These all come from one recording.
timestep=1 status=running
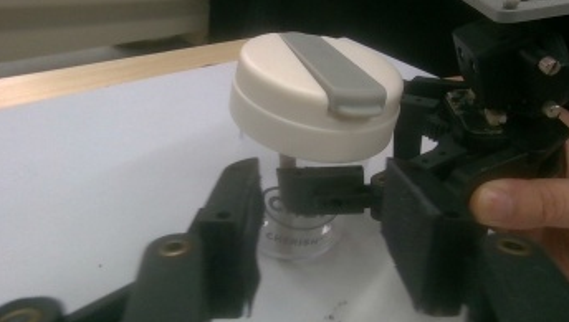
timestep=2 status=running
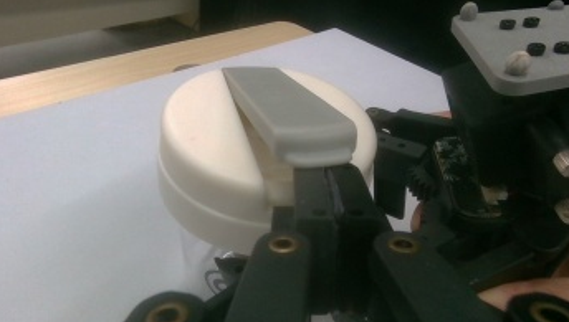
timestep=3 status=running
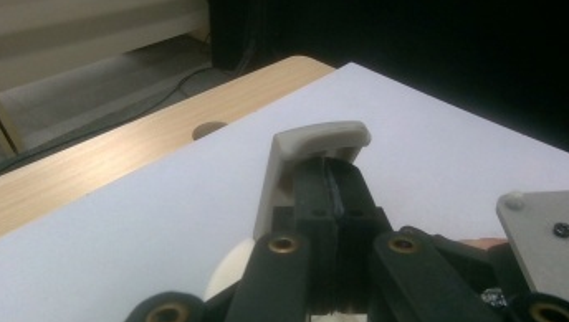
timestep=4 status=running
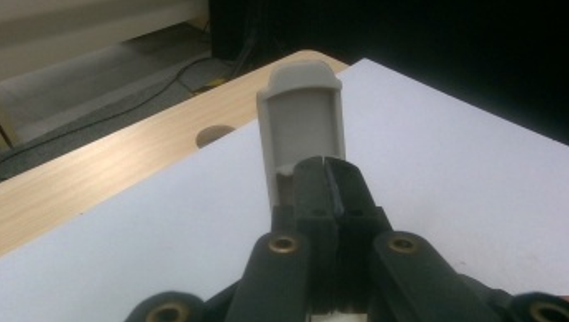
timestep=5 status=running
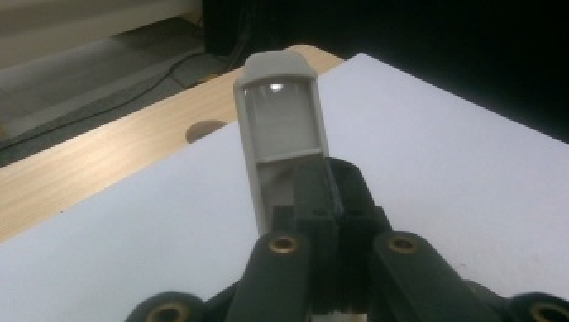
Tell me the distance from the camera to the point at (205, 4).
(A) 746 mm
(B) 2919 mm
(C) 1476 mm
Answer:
C
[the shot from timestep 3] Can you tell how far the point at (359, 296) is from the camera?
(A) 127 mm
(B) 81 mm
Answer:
B
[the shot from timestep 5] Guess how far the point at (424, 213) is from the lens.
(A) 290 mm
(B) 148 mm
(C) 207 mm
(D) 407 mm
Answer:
A
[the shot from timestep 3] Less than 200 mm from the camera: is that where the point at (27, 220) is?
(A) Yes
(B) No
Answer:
B
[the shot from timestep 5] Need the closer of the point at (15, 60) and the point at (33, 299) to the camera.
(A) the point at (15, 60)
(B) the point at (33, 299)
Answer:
B
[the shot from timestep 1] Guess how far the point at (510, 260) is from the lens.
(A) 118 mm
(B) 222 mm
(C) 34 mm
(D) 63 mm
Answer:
D
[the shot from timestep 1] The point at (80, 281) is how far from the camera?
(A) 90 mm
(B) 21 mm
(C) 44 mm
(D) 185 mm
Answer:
D
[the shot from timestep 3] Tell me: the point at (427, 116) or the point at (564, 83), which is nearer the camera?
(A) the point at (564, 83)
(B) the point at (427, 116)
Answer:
B
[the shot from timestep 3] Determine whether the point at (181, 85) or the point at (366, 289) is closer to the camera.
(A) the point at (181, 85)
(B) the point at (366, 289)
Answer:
B
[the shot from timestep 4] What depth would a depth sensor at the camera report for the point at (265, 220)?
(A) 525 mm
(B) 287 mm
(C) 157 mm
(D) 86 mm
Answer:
B
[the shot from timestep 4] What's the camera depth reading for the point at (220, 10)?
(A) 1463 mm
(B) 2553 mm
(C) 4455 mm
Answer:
A
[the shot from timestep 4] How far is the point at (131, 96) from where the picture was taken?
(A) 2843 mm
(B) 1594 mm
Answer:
B
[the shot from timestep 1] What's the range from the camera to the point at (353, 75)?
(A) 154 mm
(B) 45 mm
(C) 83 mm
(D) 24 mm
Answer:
A
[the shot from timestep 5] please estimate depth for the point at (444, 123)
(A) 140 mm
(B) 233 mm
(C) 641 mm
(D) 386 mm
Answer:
D
